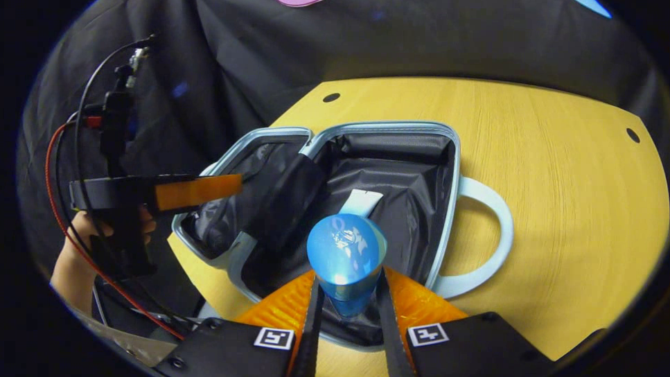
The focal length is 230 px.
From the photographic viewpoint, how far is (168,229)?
0.838m

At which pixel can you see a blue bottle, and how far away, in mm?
(346, 256), 87 mm

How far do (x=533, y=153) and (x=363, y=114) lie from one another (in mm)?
392

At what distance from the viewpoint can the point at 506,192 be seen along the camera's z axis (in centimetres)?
25.7

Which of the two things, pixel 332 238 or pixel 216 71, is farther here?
pixel 216 71

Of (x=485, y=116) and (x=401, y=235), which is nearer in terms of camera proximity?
(x=401, y=235)

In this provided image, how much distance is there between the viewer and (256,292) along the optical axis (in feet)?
0.762

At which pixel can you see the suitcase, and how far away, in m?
(383,149), 0.340 m

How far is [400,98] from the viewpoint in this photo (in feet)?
1.645

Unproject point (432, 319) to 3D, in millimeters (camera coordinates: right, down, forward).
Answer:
(43, 69, 78)

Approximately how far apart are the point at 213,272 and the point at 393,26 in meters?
0.761

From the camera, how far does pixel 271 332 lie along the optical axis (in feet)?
0.227

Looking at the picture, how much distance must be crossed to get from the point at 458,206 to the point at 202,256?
1.288 ft

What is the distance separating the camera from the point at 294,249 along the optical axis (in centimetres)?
31.0

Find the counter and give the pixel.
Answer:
(563, 196)

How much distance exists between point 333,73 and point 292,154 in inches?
17.49

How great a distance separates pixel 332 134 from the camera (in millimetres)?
365

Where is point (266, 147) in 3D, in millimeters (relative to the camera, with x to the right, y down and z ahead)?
(-152, -101, 466)

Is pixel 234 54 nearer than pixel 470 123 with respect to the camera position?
No

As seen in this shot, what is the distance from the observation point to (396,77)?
0.576 metres
